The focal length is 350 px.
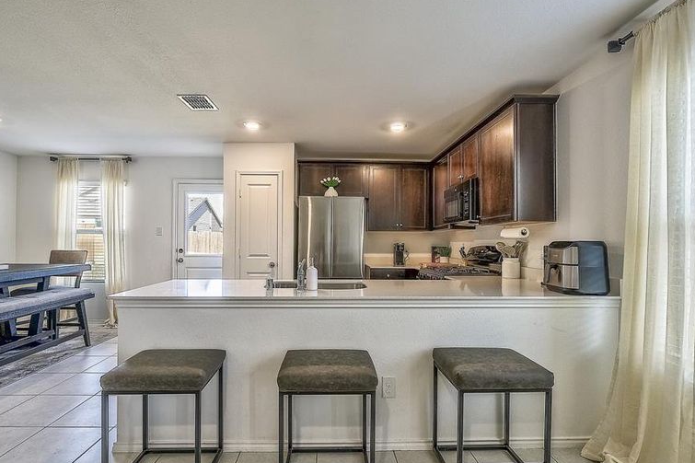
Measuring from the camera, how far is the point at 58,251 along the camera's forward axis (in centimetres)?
464

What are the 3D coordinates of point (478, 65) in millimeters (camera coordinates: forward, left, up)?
(2535, -906, 1155)

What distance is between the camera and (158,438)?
79.4 inches

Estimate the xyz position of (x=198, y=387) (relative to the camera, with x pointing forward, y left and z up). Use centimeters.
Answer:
(163, 71, -75)

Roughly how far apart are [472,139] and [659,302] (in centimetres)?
216

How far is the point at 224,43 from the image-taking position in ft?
7.19

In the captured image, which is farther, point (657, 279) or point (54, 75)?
point (54, 75)

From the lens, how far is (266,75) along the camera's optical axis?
2.62m

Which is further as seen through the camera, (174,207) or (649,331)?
(174,207)

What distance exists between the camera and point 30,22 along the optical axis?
6.38 feet

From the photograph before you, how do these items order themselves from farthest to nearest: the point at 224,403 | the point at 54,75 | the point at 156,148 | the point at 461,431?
the point at 156,148, the point at 54,75, the point at 224,403, the point at 461,431

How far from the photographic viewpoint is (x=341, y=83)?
275cm

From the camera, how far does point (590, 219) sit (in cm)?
244

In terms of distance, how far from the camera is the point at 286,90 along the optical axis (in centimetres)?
288

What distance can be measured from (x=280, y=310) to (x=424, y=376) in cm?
96

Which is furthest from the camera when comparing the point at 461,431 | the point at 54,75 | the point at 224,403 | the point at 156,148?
the point at 156,148

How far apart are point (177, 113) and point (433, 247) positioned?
150 inches

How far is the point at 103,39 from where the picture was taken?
83.6 inches

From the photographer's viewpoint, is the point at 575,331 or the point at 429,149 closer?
the point at 575,331

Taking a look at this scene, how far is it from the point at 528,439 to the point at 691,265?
129 centimetres

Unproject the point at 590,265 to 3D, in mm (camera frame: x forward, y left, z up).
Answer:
(2209, -1478, -212)

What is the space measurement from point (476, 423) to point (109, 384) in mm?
2033

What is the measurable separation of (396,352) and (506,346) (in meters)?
0.68
